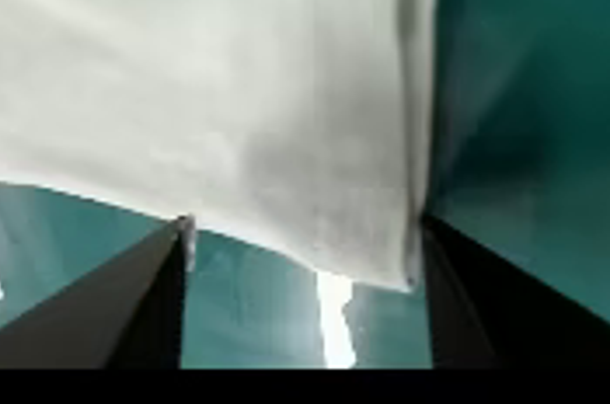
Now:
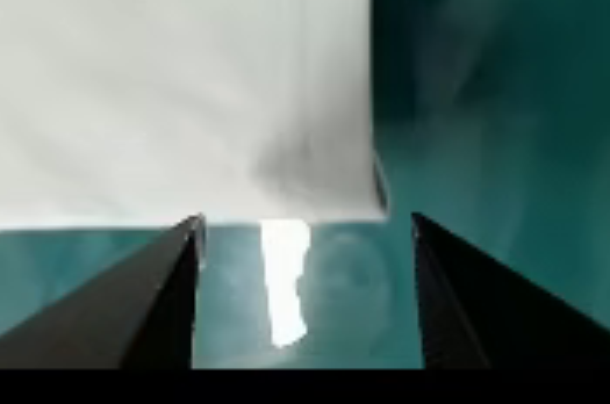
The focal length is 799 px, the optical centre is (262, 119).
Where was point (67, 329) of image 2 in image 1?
on the gripper
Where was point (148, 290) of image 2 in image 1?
on the gripper
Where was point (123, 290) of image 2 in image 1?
on the gripper
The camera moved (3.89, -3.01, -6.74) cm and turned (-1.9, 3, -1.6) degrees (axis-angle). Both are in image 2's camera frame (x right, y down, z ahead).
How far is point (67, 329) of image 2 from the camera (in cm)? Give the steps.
Match in image 1: it moves with the camera, so can't triangulate
Depth by eye ≈ 11.5 cm
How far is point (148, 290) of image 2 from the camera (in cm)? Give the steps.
Match in image 1: it moves with the camera, so can't triangulate
Depth by eye ≈ 13.1 cm
